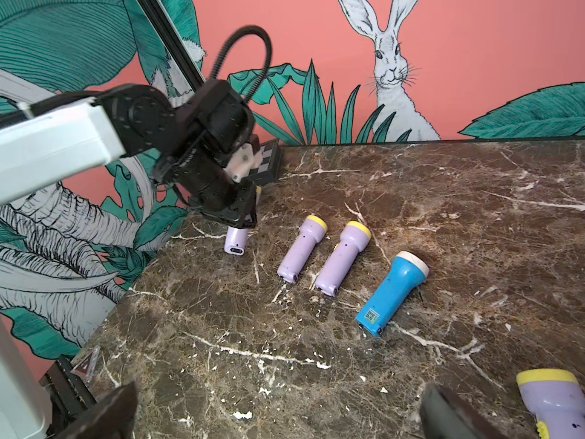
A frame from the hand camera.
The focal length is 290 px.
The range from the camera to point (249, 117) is 37.5cm.
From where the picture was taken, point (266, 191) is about 72.4cm away.
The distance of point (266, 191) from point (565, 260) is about 54.8cm.
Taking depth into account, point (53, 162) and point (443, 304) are 47.8cm apart.
